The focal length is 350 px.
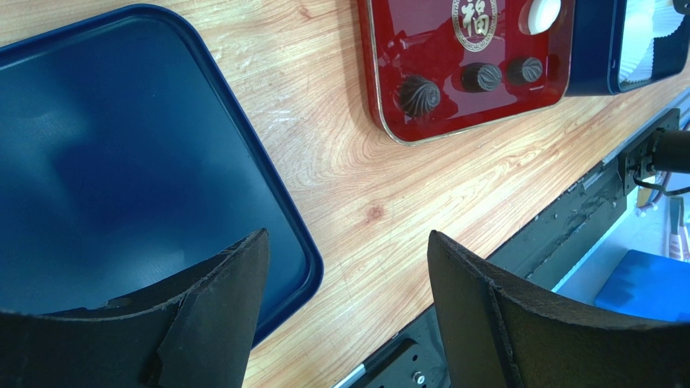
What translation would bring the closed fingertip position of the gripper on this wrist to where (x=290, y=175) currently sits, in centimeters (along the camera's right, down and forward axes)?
(-3.7, -3.3, 7.2)

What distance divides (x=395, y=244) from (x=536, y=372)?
0.730 ft

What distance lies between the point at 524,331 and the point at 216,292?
0.235 feet

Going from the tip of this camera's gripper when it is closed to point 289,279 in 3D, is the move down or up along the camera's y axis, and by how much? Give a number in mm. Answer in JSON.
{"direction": "down", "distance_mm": 36}

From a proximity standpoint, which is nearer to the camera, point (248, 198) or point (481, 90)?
point (248, 198)

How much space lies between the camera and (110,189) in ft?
0.554

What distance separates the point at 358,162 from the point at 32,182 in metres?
0.175

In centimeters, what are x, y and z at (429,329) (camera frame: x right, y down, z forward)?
(7.5, 12.4, 32.7)

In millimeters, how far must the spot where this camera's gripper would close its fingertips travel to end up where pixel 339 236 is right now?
103

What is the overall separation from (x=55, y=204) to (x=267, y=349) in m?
0.150

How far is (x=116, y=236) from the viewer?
0.570ft

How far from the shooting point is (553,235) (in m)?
0.428

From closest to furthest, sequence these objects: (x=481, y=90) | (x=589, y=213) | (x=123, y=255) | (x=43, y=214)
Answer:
(x=43, y=214) → (x=123, y=255) → (x=481, y=90) → (x=589, y=213)

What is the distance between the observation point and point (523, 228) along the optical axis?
39.1 centimetres

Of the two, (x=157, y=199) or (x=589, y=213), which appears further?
(x=589, y=213)

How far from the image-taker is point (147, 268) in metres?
0.185

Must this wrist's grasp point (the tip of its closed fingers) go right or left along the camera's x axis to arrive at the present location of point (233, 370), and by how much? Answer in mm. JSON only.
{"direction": "left", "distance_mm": 34}

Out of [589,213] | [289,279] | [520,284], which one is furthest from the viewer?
[589,213]

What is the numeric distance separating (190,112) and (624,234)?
25.85 inches

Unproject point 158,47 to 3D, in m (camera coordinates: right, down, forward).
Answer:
(-0.093, -0.073, 0.168)

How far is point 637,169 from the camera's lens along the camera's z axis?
0.517m

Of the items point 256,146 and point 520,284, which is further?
point 256,146

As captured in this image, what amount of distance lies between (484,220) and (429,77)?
15.7cm

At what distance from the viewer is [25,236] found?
0.154m

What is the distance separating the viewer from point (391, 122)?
25.3 centimetres

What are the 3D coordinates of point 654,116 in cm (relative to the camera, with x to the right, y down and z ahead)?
(47.5, -12.6, 53.9)

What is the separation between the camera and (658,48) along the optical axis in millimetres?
420
